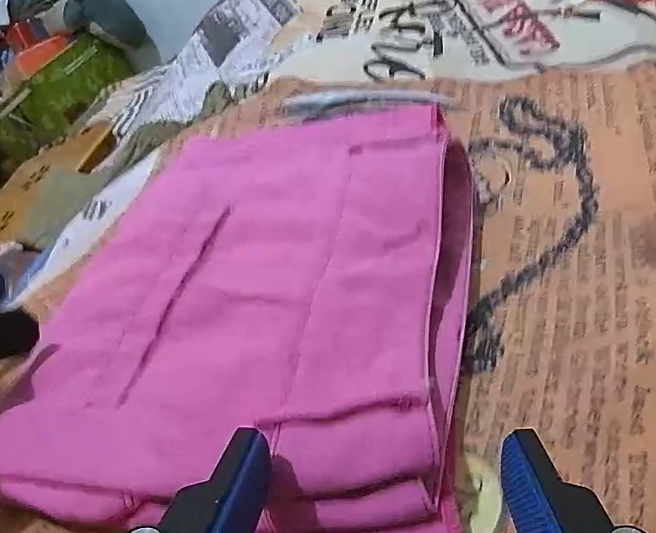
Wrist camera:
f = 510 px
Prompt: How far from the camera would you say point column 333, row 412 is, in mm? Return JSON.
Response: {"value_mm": 129}

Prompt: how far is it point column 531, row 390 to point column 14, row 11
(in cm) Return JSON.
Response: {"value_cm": 199.2}

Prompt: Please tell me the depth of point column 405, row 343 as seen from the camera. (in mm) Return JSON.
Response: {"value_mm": 140}

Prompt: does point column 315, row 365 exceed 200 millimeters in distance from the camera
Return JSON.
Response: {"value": false}

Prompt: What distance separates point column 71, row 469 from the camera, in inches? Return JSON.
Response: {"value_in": 5.2}

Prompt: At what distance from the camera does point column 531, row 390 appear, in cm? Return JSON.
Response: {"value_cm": 16.7}

